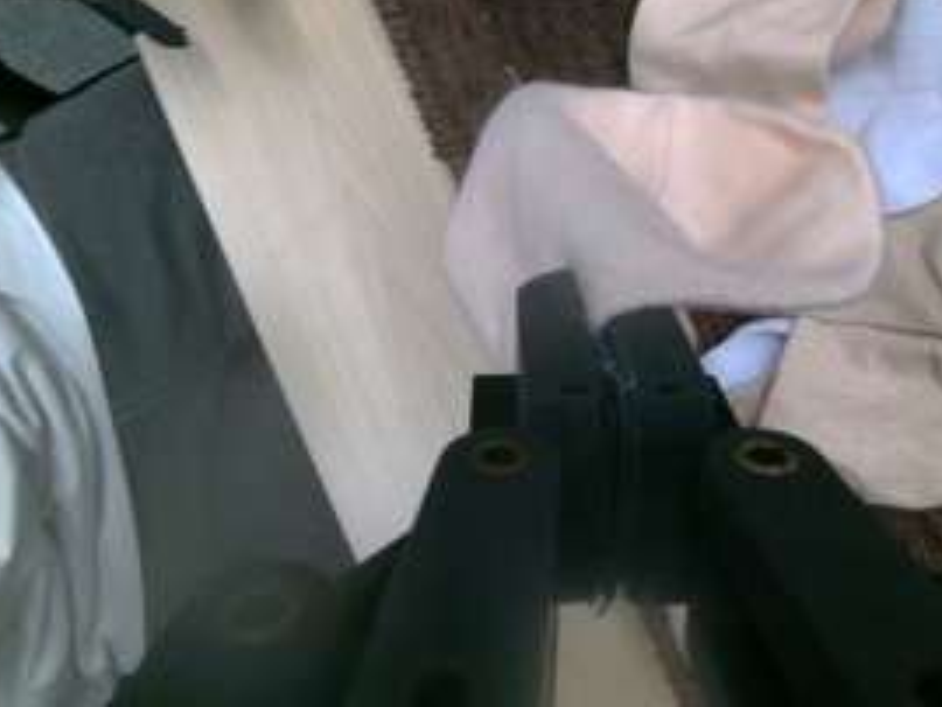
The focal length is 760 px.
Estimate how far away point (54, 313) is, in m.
0.439
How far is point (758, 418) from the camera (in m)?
0.284
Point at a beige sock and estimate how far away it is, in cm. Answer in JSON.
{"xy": [744, 29], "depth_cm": 25.9}
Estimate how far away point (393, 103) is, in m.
0.343
